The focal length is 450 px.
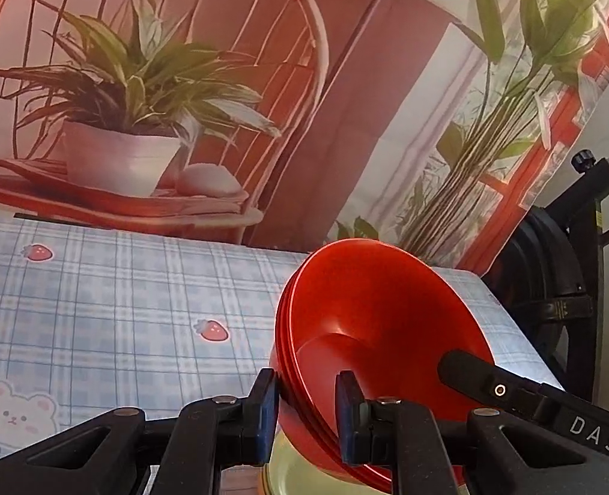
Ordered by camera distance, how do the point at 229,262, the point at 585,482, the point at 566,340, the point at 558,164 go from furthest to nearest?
the point at 566,340 > the point at 558,164 > the point at 229,262 > the point at 585,482

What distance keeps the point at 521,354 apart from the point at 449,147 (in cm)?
32.8

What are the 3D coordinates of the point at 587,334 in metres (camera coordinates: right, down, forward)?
(0.574, 0.169, 0.769)

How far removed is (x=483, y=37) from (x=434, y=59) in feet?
0.28

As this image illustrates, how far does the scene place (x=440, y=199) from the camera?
0.73 meters

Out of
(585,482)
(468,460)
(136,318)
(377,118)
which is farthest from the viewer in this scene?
(377,118)

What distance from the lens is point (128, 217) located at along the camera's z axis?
558mm

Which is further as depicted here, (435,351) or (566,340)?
(566,340)

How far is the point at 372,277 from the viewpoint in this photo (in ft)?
0.71

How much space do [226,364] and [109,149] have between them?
0.972 feet

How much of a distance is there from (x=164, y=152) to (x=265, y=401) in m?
0.47

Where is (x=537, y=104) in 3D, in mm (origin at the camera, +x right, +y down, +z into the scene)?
(381, -238, 640)

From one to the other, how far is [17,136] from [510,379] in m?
0.54

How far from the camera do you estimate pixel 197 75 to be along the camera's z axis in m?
0.47

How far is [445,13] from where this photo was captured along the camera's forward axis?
0.50 m

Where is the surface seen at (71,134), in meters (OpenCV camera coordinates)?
(-0.272, -0.135, 0.466)

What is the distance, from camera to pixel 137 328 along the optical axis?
36.8 centimetres

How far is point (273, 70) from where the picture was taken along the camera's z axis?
1.638 feet

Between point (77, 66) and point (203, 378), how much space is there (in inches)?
13.90

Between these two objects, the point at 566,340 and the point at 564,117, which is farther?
the point at 566,340

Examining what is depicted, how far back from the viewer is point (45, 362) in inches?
11.87

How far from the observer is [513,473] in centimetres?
6.3

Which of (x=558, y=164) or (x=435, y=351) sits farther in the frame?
(x=558, y=164)
